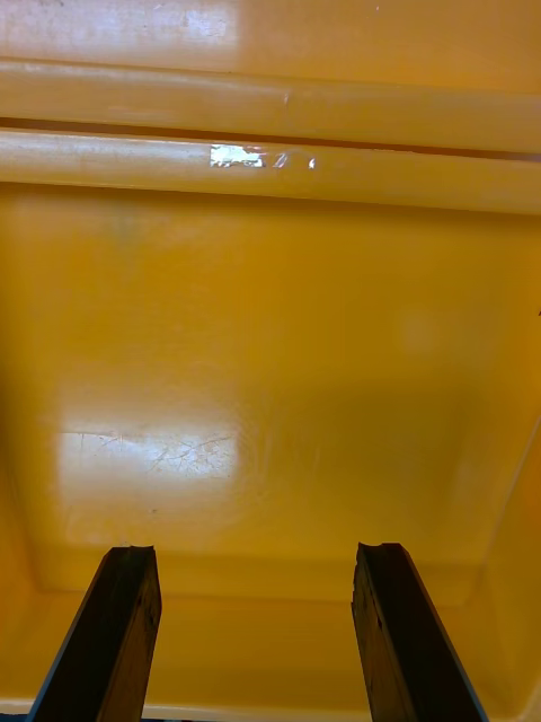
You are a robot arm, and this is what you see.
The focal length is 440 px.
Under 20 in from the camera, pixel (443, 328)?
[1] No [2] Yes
[2] Yes
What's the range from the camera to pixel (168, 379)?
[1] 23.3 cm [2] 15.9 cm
[1] 23.3 cm
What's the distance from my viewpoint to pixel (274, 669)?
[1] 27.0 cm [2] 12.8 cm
[1] 27.0 cm
